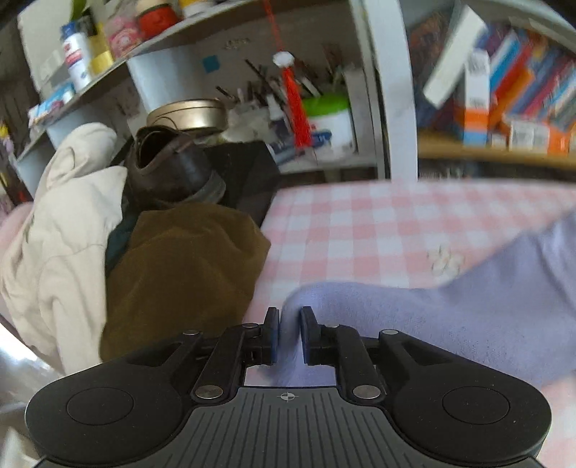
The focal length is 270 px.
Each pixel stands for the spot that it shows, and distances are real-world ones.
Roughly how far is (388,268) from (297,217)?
0.461 feet

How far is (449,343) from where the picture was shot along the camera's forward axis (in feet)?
0.516

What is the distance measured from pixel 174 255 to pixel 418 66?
0.375 m

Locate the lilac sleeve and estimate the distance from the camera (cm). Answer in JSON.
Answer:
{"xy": [449, 317], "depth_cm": 17.0}

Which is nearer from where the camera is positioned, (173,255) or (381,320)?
(381,320)

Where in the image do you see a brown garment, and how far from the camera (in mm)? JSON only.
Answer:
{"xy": [179, 273], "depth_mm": 216}

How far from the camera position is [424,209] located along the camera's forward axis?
11.69 inches

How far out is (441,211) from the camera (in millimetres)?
288

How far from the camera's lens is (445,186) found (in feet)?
1.047

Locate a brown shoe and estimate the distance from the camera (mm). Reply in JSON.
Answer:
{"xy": [169, 169], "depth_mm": 265}

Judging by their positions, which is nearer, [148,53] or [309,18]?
[148,53]

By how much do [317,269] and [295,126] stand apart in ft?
0.686

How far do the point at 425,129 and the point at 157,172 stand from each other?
398 mm

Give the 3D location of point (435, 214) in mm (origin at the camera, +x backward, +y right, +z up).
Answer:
(-287, 174, 40)

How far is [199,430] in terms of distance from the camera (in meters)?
0.046

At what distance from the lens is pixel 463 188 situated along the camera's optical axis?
309 millimetres

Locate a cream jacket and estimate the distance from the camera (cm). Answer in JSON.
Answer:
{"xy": [61, 237], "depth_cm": 23.3}

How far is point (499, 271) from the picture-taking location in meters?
0.196

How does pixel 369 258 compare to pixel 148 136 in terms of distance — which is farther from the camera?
pixel 148 136

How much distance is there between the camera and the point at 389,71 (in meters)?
0.255

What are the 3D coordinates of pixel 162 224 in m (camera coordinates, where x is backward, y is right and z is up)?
(-0.258, -0.132, 0.025)
